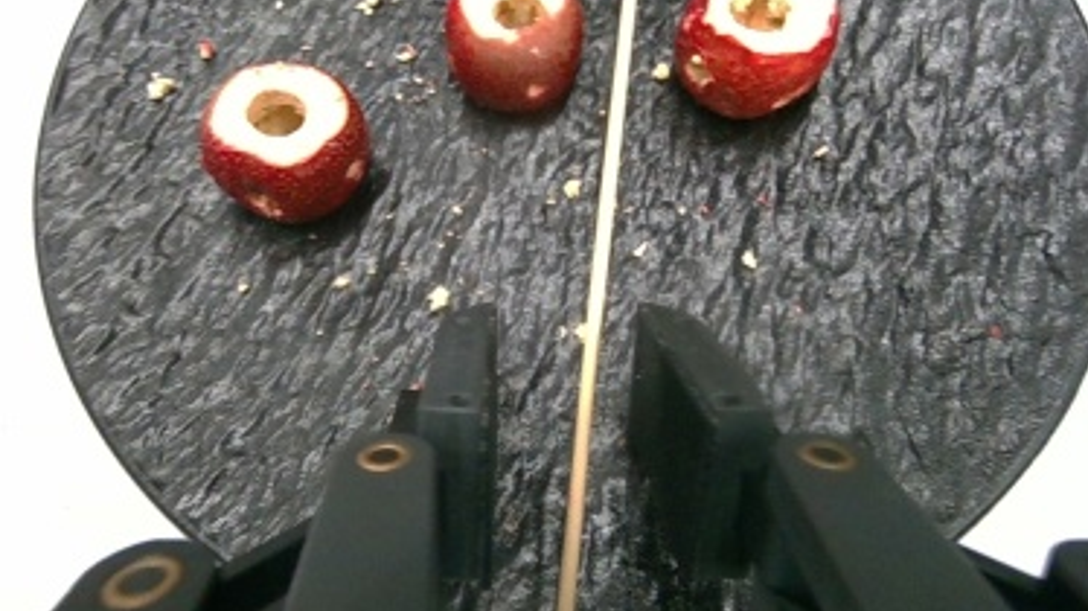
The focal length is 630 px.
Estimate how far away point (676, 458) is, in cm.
8.0
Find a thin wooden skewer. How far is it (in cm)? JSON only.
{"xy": [574, 507], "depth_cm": 10.8}
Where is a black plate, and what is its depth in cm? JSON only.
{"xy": [909, 321], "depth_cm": 11.4}
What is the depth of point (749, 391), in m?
0.07
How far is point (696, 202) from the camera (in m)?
0.13
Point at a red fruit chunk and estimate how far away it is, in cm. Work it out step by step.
Location: (283, 126)
Endpoints: (231, 196), (342, 85)
Span in pixels = √((342 - 231)² + (196 - 85)²) = 157 px
Actual span ≈ 3.0 cm
Depth = focal length × actual span / span in pixels = 630 × 3.0 / 157 = 12.0 cm
